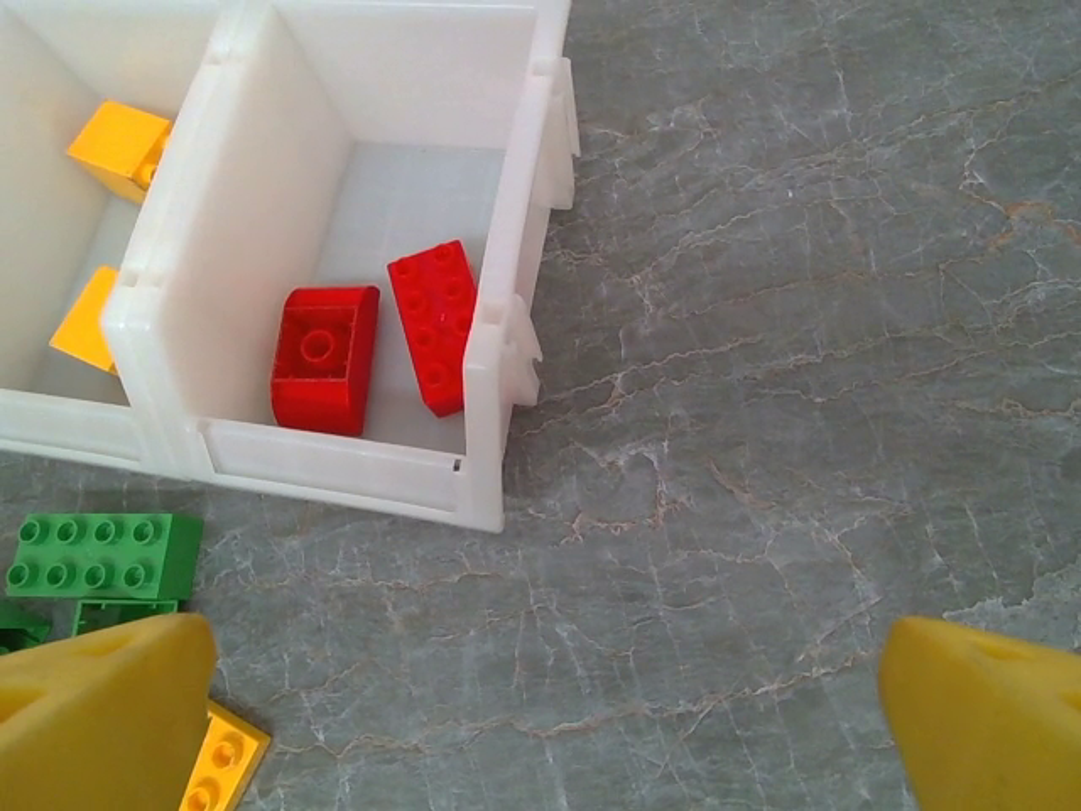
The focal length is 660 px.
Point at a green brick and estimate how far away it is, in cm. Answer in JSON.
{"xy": [73, 556], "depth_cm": 24.8}
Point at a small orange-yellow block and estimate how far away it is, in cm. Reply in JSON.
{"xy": [122, 142], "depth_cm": 28.8}
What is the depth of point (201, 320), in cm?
22.3
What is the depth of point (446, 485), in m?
0.217
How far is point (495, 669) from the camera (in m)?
0.235
